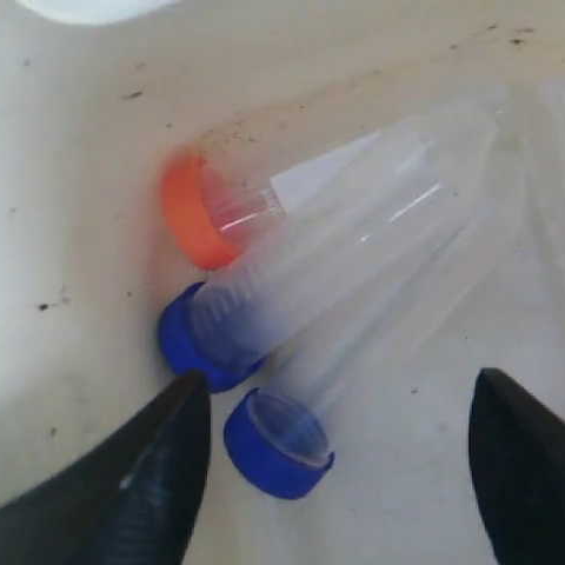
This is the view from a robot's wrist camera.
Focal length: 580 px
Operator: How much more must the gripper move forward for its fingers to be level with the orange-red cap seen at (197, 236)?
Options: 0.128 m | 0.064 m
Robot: 0.064 m
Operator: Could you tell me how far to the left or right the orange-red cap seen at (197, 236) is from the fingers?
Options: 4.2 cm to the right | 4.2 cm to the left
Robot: 4.2 cm to the left
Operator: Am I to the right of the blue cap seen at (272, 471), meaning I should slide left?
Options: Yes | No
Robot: Yes
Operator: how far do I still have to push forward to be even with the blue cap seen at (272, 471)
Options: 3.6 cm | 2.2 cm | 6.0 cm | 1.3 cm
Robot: 3.6 cm
